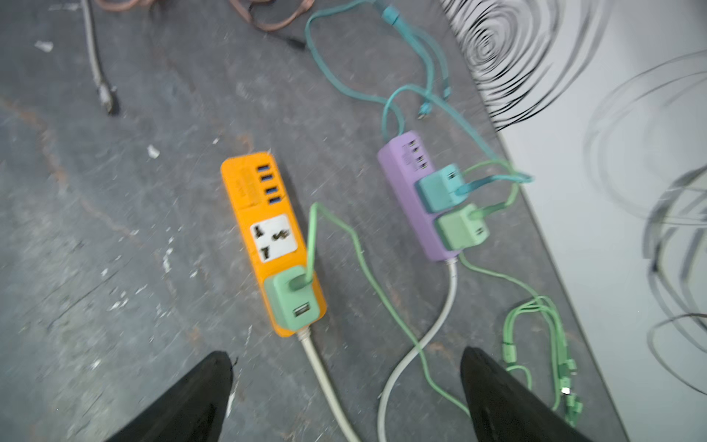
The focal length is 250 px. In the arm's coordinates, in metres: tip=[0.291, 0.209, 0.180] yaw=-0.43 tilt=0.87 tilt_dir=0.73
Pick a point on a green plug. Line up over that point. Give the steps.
Green plug: at (293, 302)
Where the gripper would land: (269, 326)
Offset right in the image ~ 0.011 m
Offset up in the image ~ 0.020 m
Image right, in the arm's axes = (cos(yaw), sin(yaw)) = (cos(-0.43), sin(-0.43)) = (0.909, -0.417)
Image up, in the arm's axes = (-sin(yaw), cos(yaw)) = (0.417, 0.909)
Move = offset right * image right + offset up * image up = 0.011 * (0.909, -0.417) + 0.020 * (0.417, 0.909) = (0.018, 0.014) m
New position = tip + move = (0.291, 0.209) + (0.018, 0.014) = (0.309, 0.223) m
Distance to move = sqrt(0.018**2 + 0.014**2) = 0.023 m
Lined up before the move (within 0.02 m)? 0.023 >= 0.02, so no
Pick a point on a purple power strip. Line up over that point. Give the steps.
Purple power strip: at (403, 158)
Where the gripper would land: (269, 326)
Offset right in the image ~ 0.143 m
Offset up in the image ~ 0.181 m
Image right, in the arm's axes = (cos(yaw), sin(yaw)) = (cos(-0.43), sin(-0.43)) = (0.909, -0.417)
Image up, in the arm's axes = (-sin(yaw), cos(yaw)) = (0.417, 0.909)
Move = offset right * image right + offset up * image up = 0.143 * (0.909, -0.417) + 0.181 * (0.417, 0.909) = (0.205, 0.105) m
New position = tip + move = (0.291, 0.209) + (0.205, 0.105) = (0.496, 0.314) m
Distance to move = sqrt(0.205**2 + 0.105**2) = 0.230 m
Lined up before the move (within 0.02 m)? 0.230 >= 0.02, so no
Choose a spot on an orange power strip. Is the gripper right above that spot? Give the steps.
Orange power strip: at (256, 190)
Where the gripper would land: (269, 326)
Offset right in the image ~ -0.027 m
Offset up in the image ~ 0.113 m
Image right, in the arm's axes = (cos(yaw), sin(yaw)) = (cos(-0.43), sin(-0.43)) = (0.909, -0.417)
Image up, in the arm's axes = (-sin(yaw), cos(yaw)) = (0.417, 0.909)
Move = offset right * image right + offset up * image up = -0.027 * (0.909, -0.417) + 0.113 * (0.417, 0.909) = (0.023, 0.114) m
New position = tip + move = (0.291, 0.209) + (0.023, 0.114) = (0.314, 0.323) m
Distance to move = sqrt(0.023**2 + 0.114**2) = 0.116 m
Lined up (within 0.02 m)? 0.116 >= 0.02, so no
